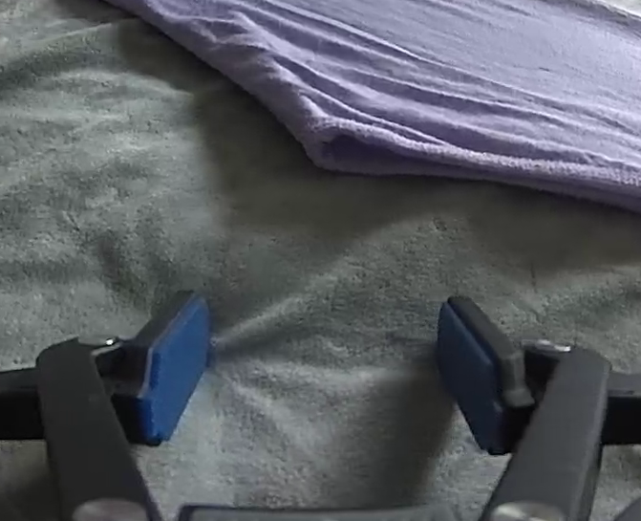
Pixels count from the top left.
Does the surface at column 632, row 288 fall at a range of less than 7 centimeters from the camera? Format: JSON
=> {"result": false}
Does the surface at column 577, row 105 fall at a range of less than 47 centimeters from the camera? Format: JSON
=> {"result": true}
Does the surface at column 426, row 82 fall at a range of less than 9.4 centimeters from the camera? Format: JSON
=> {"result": false}
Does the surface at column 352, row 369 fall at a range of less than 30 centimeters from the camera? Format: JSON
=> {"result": true}
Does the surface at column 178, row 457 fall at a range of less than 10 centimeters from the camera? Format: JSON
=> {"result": false}
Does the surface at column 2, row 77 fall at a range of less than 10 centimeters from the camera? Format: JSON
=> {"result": false}
